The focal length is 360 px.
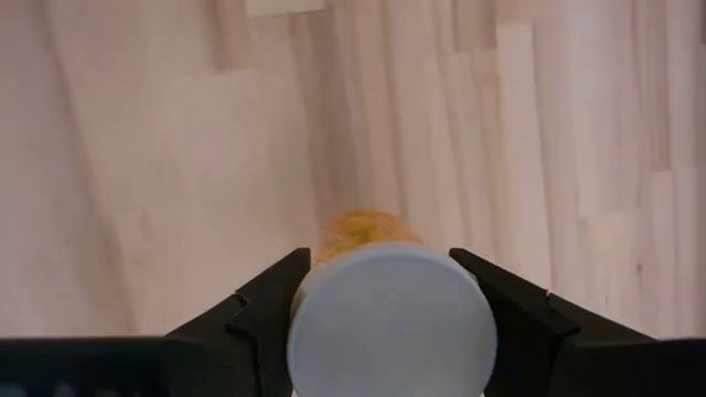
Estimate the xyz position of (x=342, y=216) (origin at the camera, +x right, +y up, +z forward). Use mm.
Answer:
(-5, -9, 207)

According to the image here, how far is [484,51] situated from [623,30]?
9.2 centimetres

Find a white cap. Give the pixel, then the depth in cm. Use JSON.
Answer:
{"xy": [388, 323], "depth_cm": 7.3}

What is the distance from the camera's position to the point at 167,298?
19.9 centimetres

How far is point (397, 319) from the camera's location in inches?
2.85

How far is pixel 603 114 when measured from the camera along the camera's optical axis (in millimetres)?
223

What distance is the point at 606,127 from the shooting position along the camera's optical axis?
0.22 metres

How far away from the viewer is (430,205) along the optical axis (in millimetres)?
214

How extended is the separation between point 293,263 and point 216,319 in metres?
0.03

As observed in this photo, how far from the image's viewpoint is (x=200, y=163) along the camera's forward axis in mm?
192

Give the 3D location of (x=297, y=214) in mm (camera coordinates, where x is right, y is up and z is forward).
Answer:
(-30, -7, 203)

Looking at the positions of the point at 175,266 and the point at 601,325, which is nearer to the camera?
the point at 601,325

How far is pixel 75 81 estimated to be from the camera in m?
0.18

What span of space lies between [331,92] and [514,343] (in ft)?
0.52

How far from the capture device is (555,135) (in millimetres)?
220

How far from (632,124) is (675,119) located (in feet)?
0.10

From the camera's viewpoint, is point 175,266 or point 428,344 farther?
point 175,266

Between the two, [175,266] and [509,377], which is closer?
[509,377]
